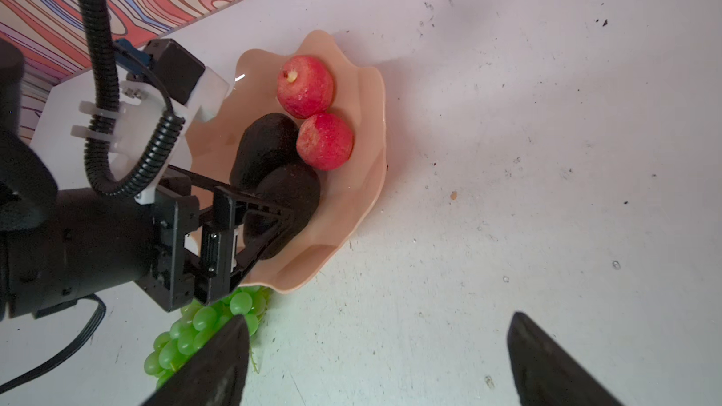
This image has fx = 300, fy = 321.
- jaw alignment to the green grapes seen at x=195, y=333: Left 14.9 cm, down 15.0 cm
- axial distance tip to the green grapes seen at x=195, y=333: 10.4 cm
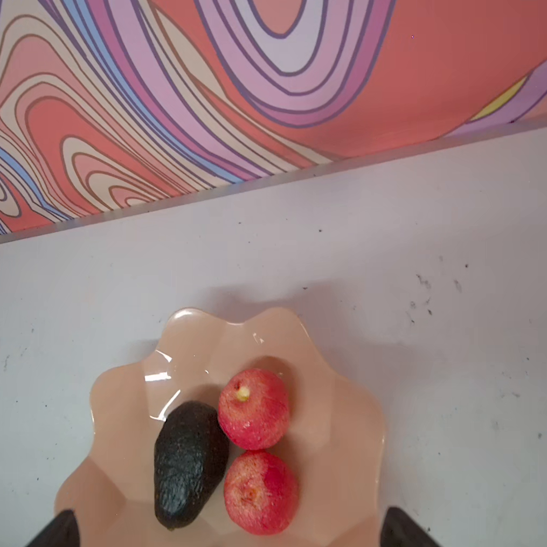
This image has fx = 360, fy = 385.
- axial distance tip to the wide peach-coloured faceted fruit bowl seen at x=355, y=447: 12.5 cm
